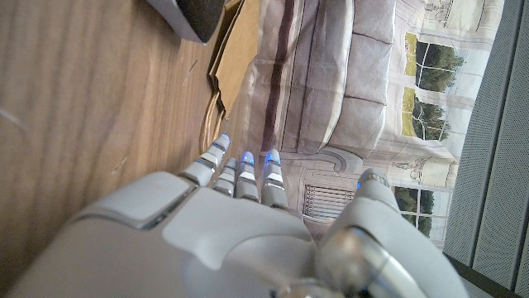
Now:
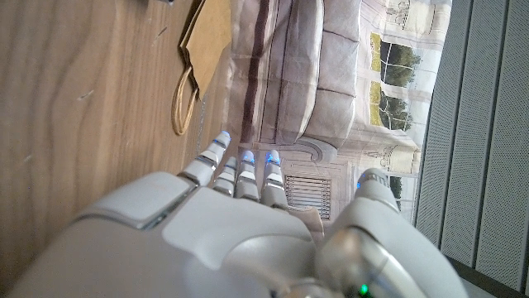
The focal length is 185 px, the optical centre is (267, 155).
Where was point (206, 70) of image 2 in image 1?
[232, 90]
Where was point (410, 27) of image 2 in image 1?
[453, 25]
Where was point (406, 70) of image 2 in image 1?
[445, 74]
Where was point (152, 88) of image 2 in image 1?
[182, 126]
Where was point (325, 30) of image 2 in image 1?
[354, 32]
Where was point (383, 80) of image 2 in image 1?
[418, 85]
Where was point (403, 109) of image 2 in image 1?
[440, 117]
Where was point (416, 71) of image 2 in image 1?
[457, 74]
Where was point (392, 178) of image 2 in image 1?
[423, 192]
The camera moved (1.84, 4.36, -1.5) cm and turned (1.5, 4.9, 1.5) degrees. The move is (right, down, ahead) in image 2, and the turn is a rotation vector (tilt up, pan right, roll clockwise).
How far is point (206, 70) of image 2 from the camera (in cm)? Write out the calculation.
Same point in image 1: (232, 90)
Lens distortion: small, but non-square pixels can throw off triangulation
Estimated depth ≈ 31.6 cm
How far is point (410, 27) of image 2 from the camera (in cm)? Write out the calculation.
Same point in image 1: (453, 25)
Lens distortion: small, but non-square pixels can throw off triangulation
Estimated depth ≈ 72.6 cm
